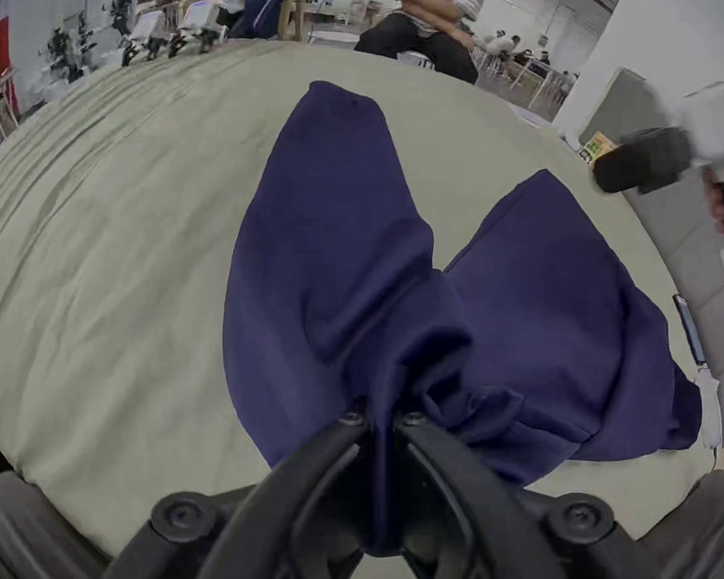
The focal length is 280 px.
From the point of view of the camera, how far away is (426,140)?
0.349m

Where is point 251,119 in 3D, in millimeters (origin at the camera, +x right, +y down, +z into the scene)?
(-149, -220, 303)

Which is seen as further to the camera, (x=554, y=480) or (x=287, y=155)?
(x=287, y=155)

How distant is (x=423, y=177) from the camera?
0.292 m

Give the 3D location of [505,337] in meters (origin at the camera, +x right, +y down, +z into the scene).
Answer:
(0.102, 0.035, 0.180)

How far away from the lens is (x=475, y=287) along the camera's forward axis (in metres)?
0.199

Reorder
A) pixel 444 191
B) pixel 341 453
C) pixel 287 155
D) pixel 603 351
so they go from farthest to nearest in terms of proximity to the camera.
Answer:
pixel 444 191
pixel 287 155
pixel 603 351
pixel 341 453

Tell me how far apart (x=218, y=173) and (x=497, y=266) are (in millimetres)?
274

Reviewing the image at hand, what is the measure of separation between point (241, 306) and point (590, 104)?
150.2 cm

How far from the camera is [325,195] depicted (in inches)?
8.59

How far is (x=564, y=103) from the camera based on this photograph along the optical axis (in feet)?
3.187

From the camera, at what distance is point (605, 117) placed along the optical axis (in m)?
0.593

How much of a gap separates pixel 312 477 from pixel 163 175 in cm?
30.1

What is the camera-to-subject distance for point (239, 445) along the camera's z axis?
0.131m

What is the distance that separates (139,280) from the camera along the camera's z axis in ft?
0.547

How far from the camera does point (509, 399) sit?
0.440ft

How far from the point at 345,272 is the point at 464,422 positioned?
0.371ft

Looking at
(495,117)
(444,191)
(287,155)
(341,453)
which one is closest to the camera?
(341,453)

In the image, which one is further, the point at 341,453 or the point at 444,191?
the point at 444,191

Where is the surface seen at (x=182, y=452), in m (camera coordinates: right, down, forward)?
(-0.104, 0.092, 0.120)

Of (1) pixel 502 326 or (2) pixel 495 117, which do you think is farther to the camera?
(2) pixel 495 117

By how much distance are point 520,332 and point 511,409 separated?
70mm

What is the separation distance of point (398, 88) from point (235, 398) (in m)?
0.601
